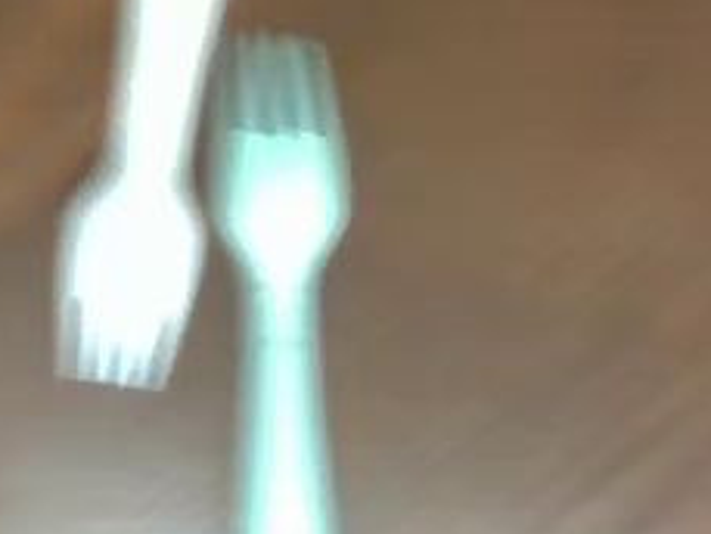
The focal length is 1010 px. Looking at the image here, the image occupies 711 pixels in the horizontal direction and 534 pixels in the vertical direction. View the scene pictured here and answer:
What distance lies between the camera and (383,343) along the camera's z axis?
25.9 centimetres

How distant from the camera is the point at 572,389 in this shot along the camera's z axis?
269 millimetres

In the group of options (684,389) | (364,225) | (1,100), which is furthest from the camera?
(684,389)

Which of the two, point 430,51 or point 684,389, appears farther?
point 684,389

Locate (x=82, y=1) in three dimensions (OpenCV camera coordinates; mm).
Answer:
(-64, -63, 235)

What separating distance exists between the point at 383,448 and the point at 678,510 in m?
0.08

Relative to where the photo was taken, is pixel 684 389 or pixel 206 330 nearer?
pixel 206 330

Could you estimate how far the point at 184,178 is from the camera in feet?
0.80

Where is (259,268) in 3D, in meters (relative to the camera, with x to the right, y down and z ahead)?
(-0.024, 0.000, 0.250)

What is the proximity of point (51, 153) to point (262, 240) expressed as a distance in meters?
0.06

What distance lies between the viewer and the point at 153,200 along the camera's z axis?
244 millimetres

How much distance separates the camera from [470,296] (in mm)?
261

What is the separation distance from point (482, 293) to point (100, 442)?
0.335 ft

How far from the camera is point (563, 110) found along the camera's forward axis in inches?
10.23

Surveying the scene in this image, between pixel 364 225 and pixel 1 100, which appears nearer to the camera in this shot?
pixel 1 100

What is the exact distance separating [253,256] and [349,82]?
4.7 centimetres

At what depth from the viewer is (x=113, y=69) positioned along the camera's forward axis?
0.782 ft

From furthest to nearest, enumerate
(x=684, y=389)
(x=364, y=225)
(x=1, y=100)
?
(x=684, y=389) → (x=364, y=225) → (x=1, y=100)

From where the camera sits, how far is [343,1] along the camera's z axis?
0.25 meters

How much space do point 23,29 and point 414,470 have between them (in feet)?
0.48

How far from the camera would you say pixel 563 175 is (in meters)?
0.26

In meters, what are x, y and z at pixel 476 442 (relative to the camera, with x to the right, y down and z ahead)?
(0.029, 0.045, 0.266)

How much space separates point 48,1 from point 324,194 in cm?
8.1
